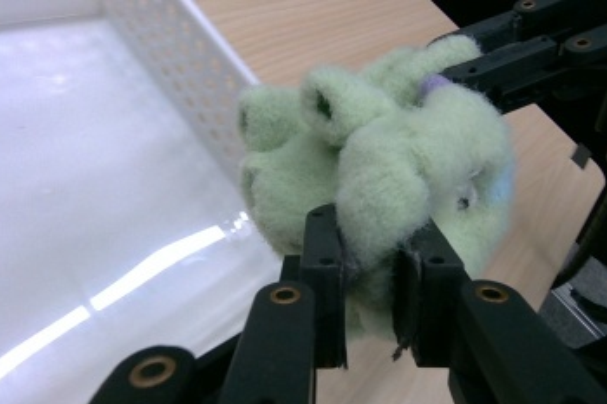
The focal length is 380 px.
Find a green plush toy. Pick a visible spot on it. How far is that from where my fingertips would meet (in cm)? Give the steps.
Where the fingertips would meet: at (368, 229), depth ≈ 11.2 cm
Green plush toy: at (378, 141), depth ≈ 8.3 cm
Ahead = object depth - fingertip depth = 8.3 - 11.2 = -2.9 cm
Right of the fingertips ≈ 0.0 cm
Down from the fingertips ≈ -2.1 cm
Distance = √(ahead² + right² + down²) = √((-2.9)² + 0.0² + (-2.1)²) = 3.6 cm
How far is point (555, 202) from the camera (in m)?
0.400
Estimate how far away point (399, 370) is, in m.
0.241
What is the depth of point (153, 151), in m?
0.248
